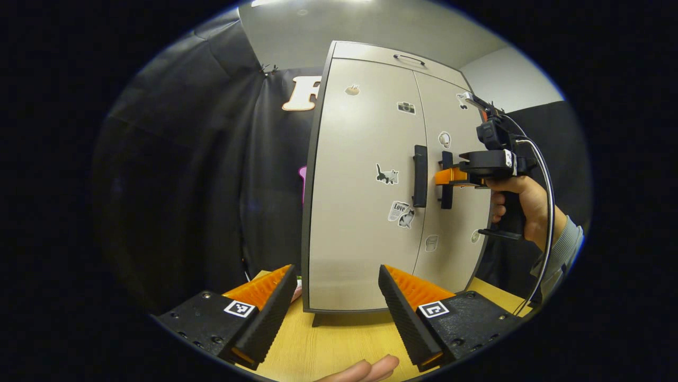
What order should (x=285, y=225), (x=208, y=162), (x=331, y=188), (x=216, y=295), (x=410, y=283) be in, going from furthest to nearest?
(x=285, y=225) > (x=208, y=162) > (x=331, y=188) > (x=410, y=283) > (x=216, y=295)

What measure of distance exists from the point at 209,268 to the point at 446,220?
75.8 cm

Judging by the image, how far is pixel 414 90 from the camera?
0.33m

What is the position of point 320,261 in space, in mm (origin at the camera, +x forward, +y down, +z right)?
(315, 154, -35)

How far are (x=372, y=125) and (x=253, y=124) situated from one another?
2.032 ft

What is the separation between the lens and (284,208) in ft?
2.26

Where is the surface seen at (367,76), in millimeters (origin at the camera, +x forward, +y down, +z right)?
(323, -333, 74)

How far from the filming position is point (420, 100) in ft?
1.08

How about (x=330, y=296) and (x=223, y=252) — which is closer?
(x=330, y=296)

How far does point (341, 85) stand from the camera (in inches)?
12.50

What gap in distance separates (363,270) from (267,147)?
65.6cm

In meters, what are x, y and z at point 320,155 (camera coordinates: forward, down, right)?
(0.312, -0.082, -0.034)

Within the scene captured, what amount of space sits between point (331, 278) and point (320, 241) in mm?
102

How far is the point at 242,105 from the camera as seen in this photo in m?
0.56

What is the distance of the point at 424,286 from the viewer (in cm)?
9.3

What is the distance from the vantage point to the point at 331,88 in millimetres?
316

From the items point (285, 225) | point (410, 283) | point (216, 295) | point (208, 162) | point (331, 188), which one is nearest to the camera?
point (216, 295)

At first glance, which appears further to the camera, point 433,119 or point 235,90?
point 235,90

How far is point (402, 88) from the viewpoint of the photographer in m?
0.33

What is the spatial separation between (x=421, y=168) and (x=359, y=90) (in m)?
0.24

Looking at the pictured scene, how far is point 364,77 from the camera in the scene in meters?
0.32

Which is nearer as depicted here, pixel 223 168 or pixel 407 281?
pixel 407 281

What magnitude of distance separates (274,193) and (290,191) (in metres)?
0.07
